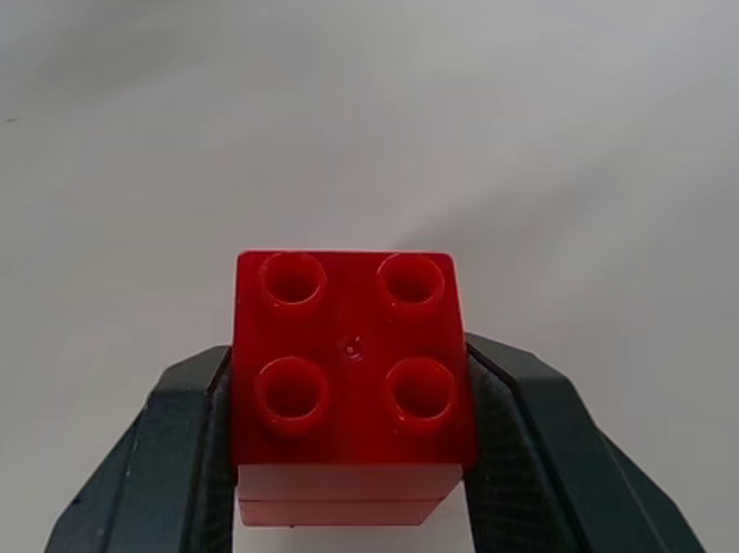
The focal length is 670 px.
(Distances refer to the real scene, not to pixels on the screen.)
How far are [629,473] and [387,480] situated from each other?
0.031m

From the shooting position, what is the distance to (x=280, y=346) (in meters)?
0.087

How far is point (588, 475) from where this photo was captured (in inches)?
2.59

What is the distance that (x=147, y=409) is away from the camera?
0.230 ft

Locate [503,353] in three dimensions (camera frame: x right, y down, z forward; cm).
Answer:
(1.7, 1.0, 8.8)

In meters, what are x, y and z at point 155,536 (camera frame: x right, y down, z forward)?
(-0.019, 0.024, 0.059)

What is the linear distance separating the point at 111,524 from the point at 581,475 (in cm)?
4.5

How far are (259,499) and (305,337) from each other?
0.081 ft

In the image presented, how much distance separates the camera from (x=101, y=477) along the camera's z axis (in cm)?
6.4

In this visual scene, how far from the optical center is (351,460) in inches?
3.19

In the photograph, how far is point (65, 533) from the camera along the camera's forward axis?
0.194ft

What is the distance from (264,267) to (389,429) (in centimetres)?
2.7

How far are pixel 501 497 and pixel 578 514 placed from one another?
1.5 centimetres

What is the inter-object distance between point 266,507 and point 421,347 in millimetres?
33

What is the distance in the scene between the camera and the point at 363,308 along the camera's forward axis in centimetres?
9.1

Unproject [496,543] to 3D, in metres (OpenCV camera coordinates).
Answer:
(0.015, 0.031, 0.078)

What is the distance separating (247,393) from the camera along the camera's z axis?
8.4cm

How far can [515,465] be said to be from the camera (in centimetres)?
7.2
